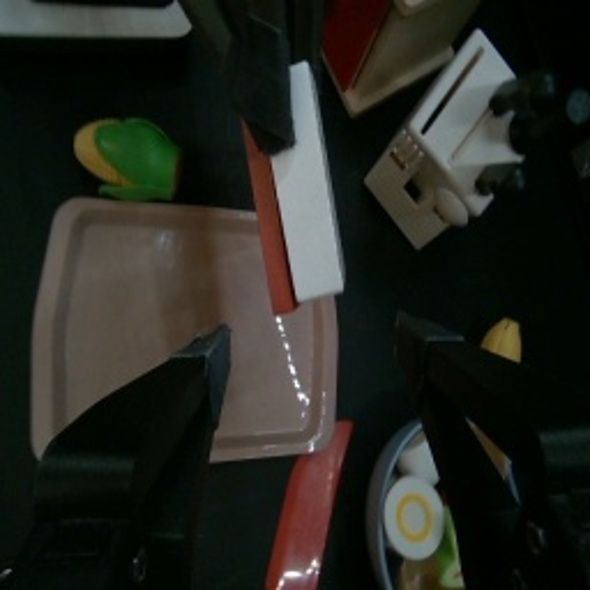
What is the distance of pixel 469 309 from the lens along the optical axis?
1.052ft

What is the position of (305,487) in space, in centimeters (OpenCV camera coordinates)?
(0.7, 9.9, 25.0)

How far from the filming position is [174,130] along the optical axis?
0.28 m

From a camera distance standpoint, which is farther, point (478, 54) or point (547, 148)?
point (547, 148)

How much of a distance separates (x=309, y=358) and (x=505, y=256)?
0.22 meters

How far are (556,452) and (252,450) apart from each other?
194 mm

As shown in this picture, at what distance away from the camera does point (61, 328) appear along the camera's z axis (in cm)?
21.7

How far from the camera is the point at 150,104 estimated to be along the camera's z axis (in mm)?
283

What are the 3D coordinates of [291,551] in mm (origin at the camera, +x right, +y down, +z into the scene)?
(-2, 127, 238)

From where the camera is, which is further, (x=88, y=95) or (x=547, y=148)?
(x=547, y=148)

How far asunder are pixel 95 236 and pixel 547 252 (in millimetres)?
407

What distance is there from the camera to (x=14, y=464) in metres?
0.21

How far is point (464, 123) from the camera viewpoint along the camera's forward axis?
239 millimetres

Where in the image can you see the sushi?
(303, 190)

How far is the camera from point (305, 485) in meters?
0.25

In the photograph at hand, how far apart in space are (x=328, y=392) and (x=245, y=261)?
0.311ft

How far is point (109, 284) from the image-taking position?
23.7 centimetres
